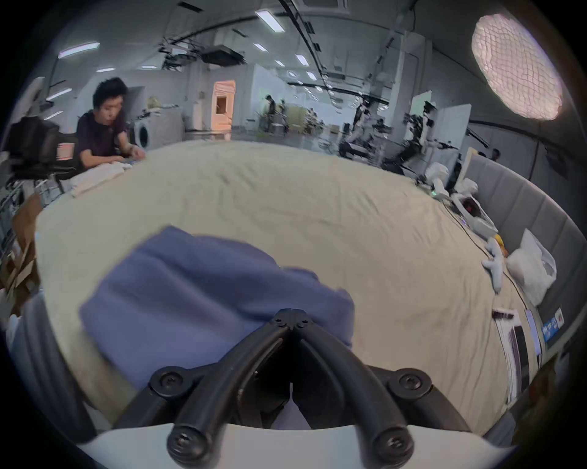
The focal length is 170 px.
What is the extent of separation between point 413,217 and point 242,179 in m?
0.468

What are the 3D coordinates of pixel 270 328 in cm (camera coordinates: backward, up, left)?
(-8.1, -4.9, 1.2)

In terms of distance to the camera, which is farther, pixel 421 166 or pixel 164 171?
pixel 421 166

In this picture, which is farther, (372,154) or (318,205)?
(372,154)

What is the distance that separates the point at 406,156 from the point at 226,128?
6555 millimetres

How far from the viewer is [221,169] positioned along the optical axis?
469 mm

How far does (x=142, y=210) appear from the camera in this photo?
0.255m

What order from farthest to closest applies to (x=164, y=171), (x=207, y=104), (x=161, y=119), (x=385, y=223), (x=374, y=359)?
(x=207, y=104) > (x=161, y=119) > (x=164, y=171) > (x=385, y=223) > (x=374, y=359)

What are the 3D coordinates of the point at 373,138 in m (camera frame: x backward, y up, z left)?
(-3.287, 2.196, -1.803)

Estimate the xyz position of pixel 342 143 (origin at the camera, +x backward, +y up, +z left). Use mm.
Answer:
(-3527, 2079, -1124)

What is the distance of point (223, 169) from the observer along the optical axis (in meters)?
0.472

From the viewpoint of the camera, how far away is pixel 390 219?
360 millimetres

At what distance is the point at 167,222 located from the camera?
0.239m

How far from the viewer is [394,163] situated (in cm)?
222.3

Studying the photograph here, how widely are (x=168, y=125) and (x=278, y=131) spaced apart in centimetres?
399.3

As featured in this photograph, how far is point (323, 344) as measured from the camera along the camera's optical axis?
0.068 meters

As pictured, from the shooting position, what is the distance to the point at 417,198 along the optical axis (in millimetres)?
570

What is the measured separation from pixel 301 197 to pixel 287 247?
6.72 inches

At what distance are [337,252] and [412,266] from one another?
0.451ft

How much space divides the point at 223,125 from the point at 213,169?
24.079 feet

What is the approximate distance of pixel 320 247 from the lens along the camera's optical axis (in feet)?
0.810

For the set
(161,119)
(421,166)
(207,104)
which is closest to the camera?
(161,119)

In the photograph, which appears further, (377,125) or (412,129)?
(377,125)
